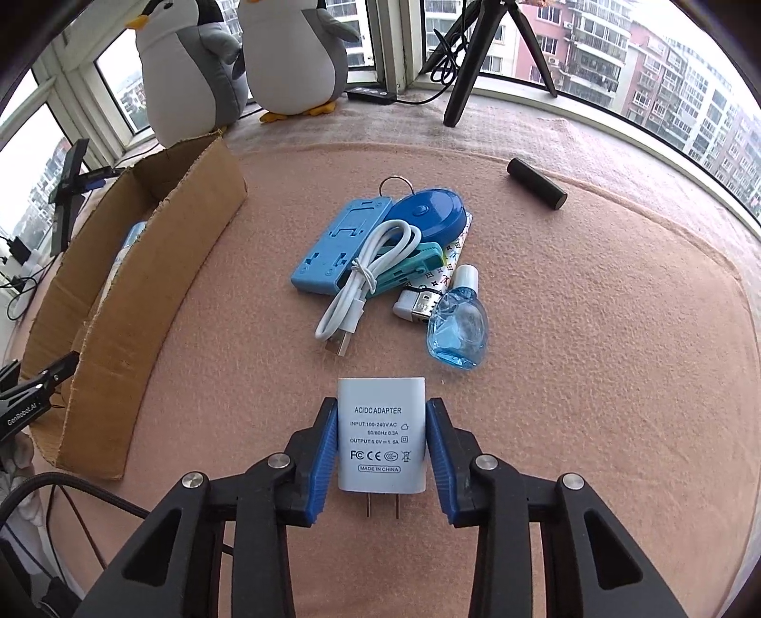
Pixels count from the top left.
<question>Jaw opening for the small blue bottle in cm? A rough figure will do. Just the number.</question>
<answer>3</answer>
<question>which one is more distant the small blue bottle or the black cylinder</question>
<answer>black cylinder</answer>
